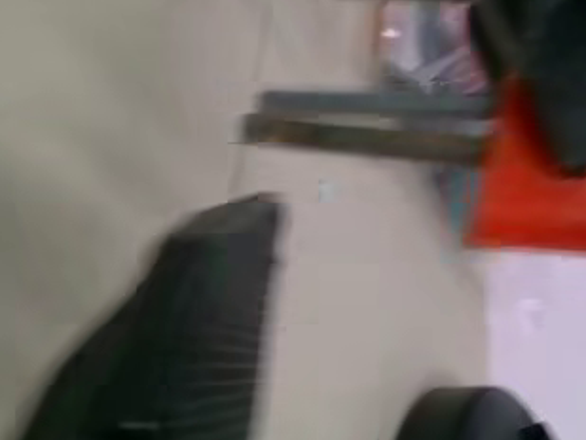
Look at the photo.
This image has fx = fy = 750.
Question: I'd like the distance from the camera to the surface at (255, 29). [cm]
Answer: 26.5cm

Question: Find the depth of the holder seen at (579, 183). [cm]
Answer: 9.2cm

Question: Straight-line distance, the holder seen at (579, 183) to the surface at (484, 65) in cm?
Answer: 2.5cm

Question: What's the distance to the surface at (285, 139) from the camera position in cm?
Answer: 11.3cm

Question: Looking at this photo, what's the depth of the surface at (457, 414) in cm?
Answer: 37.2cm

Question: So how far away from us is the surface at (484, 65) in this picture in cm?
Answer: 10.7cm

Question: What's the range from the camera to the surface at (349, 122) in cm?
Answer: 11.2cm

Question: Say the depth of the surface at (162, 304). [cm]
Answer: 7.0cm

